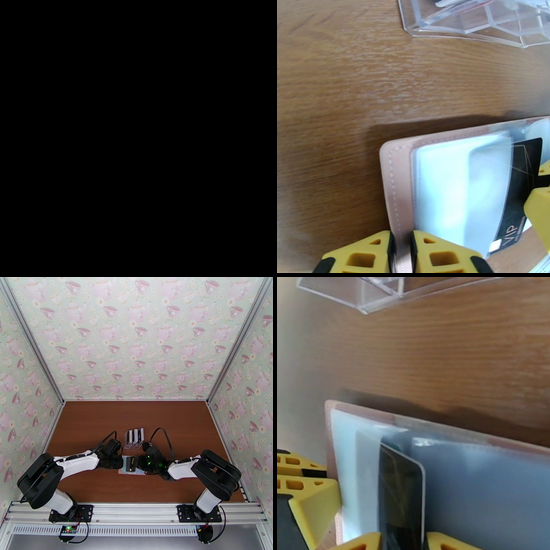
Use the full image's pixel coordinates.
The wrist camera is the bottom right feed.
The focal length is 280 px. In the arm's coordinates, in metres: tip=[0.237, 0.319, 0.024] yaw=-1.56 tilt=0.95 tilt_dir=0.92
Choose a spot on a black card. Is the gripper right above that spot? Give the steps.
Black card: pixel (401, 490)
Spot straight below the gripper: (419, 534)
Gap right in the picture ≈ -0.004 m
Gap up in the picture ≈ 0.018 m
Picture right, in the arm's axes = (cos(yaw), sin(yaw)) = (cos(-1.56), sin(-1.56)) = (0.011, -1.000)
Picture up, in the arm's axes = (-sin(yaw), cos(yaw)) = (1.000, 0.011)
Move = gap right * picture right + gap up * picture up = -0.004 * (0.011, -1.000) + 0.018 * (1.000, 0.011) = (0.018, 0.004) m
New position = tip + move = (0.237, 0.319) + (0.018, 0.004) = (0.255, 0.323) m
Distance to move = sqrt(0.018^2 + 0.004^2) = 0.018 m
Lined up (within 0.02 m)? 0.018 < 0.02, so yes
